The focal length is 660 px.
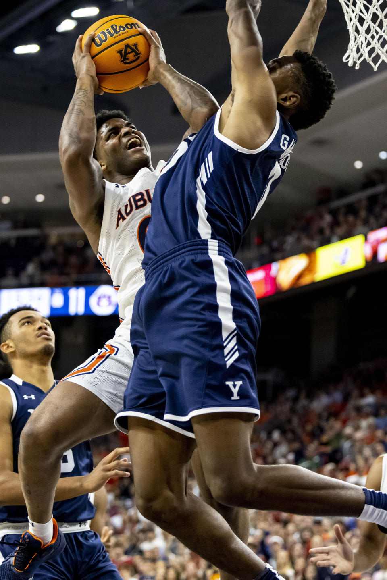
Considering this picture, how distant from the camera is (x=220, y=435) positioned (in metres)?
2.38

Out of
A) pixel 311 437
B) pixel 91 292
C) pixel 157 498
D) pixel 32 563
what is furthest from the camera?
pixel 91 292

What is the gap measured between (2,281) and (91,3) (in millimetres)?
7979

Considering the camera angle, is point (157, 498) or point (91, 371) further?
point (91, 371)

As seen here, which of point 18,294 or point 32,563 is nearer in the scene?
point 32,563

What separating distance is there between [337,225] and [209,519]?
14362mm

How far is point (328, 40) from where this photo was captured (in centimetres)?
1555

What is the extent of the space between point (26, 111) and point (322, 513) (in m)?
18.7

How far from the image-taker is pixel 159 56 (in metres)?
3.61

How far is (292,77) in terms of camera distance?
9.34 feet

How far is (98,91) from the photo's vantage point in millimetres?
3592

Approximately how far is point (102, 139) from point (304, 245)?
12011 mm

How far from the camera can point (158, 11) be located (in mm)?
15750

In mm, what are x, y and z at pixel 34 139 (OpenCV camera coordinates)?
(-4566, -4317, 19047)

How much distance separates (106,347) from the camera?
3.30 m

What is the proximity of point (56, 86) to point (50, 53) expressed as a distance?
65.1 inches

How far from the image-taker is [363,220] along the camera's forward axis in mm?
15031

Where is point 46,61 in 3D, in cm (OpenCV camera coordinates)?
(-399, -621, 1802)

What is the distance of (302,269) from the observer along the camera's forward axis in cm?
1542

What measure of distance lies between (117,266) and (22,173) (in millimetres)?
17203

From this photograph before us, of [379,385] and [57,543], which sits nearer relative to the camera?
[57,543]

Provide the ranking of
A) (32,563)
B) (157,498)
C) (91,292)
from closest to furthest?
(157,498), (32,563), (91,292)

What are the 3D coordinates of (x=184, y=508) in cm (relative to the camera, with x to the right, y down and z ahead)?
(-4, 85, 257)
